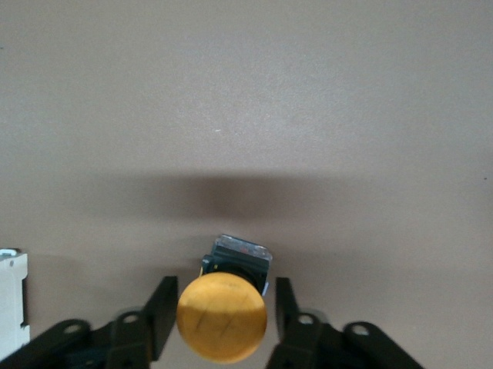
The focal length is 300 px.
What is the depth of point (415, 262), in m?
0.201
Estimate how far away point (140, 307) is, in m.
0.203
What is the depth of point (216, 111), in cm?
19.1
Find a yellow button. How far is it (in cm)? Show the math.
Position in the image: (221, 313)
Edge pixels: (189, 284), (255, 350)
Size in the image = √((255 - 189)² + (350 - 284)²) = 93 px
Physical size ≈ 3.9 cm
Depth = focal length · physical size / size in the image = 300 · 3.9 / 93 = 12.6 cm
